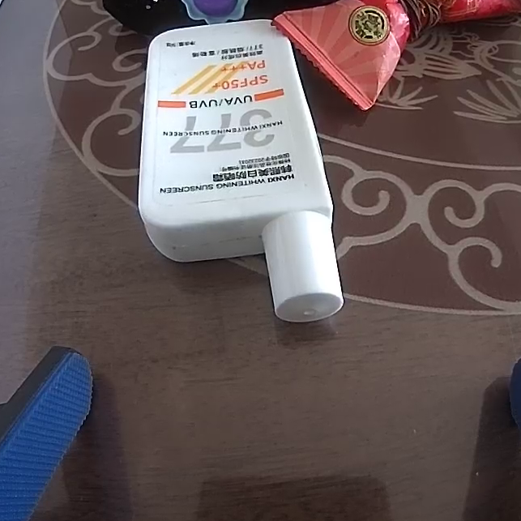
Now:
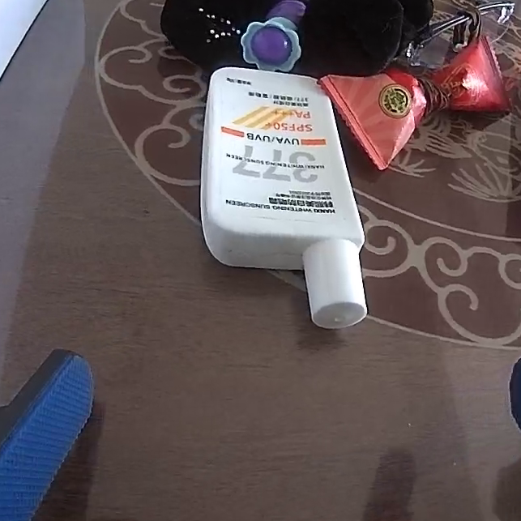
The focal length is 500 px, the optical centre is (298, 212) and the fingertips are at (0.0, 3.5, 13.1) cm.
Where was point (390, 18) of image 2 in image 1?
out of view
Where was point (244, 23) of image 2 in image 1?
out of view
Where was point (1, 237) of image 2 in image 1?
out of view
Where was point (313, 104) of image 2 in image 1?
[268, 51]
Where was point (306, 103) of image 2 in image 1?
[261, 50]
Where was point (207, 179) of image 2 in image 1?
[144, 166]
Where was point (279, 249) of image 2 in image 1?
[229, 236]
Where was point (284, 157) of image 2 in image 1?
[234, 121]
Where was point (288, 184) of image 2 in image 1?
[237, 153]
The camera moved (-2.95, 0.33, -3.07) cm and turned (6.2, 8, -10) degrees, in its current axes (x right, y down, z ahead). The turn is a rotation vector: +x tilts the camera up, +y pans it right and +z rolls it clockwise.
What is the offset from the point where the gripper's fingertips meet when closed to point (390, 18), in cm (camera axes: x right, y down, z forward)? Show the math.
Same point in image 1: out of view, so can't triangulate
Depth ≈ 18.3 cm
Right of the camera ≈ 3.6 cm
Down from the camera ≈ -7.6 cm
From the fingertips = (right, down, depth) - fingertips = (3.6, -7.6, 18.3) - (0.0, 3.5, 13.1) = (3.6, -11.1, 5.2) cm
Would the fingertips close on that exact spot? no
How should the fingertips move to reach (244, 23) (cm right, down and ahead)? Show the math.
Same point in image 1: out of view, so can't triangulate
Depth ≈ 20.7 cm
Right of the camera ≈ -2.4 cm
Down from the camera ≈ -8.3 cm
From the fingertips = (right, down, depth) - fingertips = (-2.4, -8.3, 20.7) - (0.0, 3.5, 13.1) = (-2.4, -11.8, 7.6) cm
Would the fingertips close on that exact spot? no
